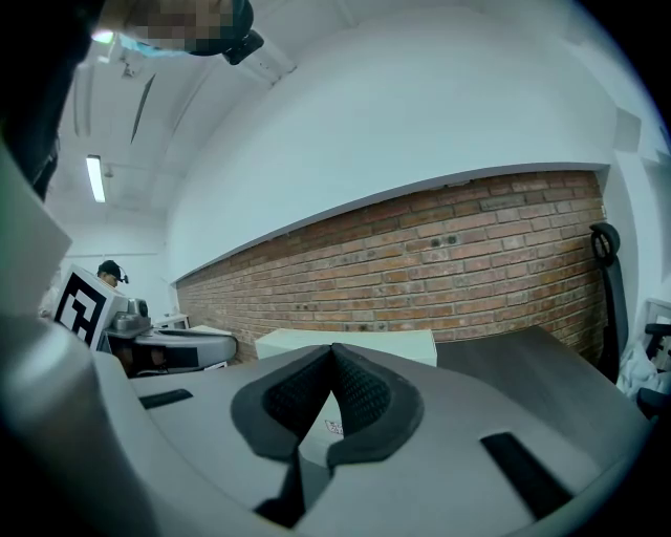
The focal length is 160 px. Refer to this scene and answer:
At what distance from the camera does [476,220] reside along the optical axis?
51.4 cm

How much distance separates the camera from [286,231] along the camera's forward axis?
86.3 cm

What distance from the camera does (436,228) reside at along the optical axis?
1.952 ft

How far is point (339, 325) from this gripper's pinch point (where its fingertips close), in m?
0.769

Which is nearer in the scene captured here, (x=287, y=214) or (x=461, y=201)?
(x=461, y=201)

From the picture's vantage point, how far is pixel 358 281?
0.768m

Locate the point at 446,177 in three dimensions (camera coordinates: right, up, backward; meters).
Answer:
(0.415, 0.325, -0.469)

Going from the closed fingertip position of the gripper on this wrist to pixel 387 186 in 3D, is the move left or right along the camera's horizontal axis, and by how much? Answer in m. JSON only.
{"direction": "right", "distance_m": 0.211}

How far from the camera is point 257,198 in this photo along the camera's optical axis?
0.885 metres

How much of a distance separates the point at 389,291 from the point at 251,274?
101.3cm

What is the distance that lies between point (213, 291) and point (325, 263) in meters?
1.510

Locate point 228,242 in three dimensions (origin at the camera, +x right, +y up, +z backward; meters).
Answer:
(-0.805, 0.172, -1.067)

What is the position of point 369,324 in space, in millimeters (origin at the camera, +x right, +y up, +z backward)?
(177, -294, -748)

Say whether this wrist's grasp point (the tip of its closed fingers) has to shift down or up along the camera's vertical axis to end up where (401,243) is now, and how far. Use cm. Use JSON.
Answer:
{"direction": "up", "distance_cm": 14.9}

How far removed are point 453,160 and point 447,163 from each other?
0.087ft

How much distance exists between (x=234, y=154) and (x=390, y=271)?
1.488 m

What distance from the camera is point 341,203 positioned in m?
0.641

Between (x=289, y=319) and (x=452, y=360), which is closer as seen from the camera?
(x=452, y=360)

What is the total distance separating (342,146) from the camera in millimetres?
619

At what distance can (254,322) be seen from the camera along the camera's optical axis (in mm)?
1175

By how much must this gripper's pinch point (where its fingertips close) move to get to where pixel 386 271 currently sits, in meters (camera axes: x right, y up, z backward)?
(0.247, 0.027, -0.597)

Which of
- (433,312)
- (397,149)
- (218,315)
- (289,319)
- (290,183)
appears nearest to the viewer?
(397,149)

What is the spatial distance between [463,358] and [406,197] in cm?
69.9

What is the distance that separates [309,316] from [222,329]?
1.299 meters

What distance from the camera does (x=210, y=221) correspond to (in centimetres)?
122.4

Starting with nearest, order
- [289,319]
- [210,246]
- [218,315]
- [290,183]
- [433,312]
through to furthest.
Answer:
[433,312], [290,183], [289,319], [210,246], [218,315]

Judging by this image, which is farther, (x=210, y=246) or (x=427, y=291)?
(x=210, y=246)
